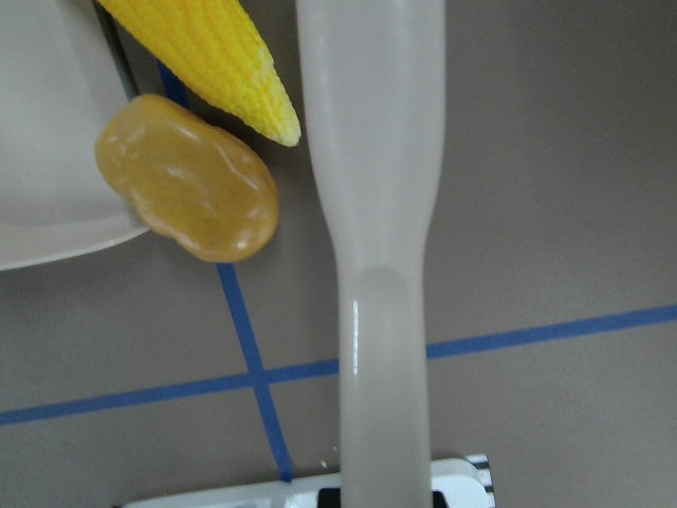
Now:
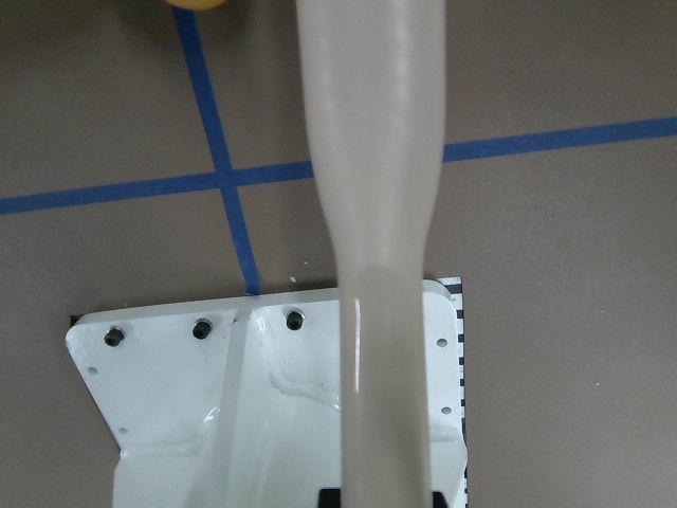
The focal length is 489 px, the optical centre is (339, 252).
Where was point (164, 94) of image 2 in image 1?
[202, 311]
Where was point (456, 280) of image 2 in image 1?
[482, 458]
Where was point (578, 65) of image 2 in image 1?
[570, 268]
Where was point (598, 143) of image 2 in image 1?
[600, 330]
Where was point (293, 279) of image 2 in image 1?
[324, 464]
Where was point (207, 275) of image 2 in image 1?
[242, 463]
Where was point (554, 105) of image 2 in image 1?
[554, 301]
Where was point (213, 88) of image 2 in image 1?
[245, 304]
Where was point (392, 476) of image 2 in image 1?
out of view
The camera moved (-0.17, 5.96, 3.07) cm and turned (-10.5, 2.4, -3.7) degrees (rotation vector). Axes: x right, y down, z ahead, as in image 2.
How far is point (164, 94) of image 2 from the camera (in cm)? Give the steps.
Match in image 1: (202, 311)
Lens distortion: small
Without the rotation = (202, 311) rotated by (10.5, -2.4, 3.7) degrees = (179, 212)
Disparity in y = 212 - 94 = 118 px
Pixels from centre = 212 - 252 = -40 px
Depth = (focal length * move down - pixels from centre * move ahead) / disparity = (489 * 5.96 - (-40) * 3.07) / 118 = (2914.44 - (-122.8)) / 118 = 3037.24 / 118 = 25.7 cm
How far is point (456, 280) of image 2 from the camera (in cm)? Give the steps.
Match in image 1: (482, 458)
Lens distortion: small
Without the rotation = (482, 458) rotated by (10.5, -2.4, 3.7) degrees = (443, 365)
Disparity in y = 365 - 280 = 85 px
Pixels from centre = 365 - 252 = 113 px
Depth = (focal length * move down - pixels from centre * move ahead) / disparity = (489 * 5.96 - 113 * 3.07) / 85 = (2914.44 - 346.91) / 85 = 2567.53 / 85 = 30.2 cm
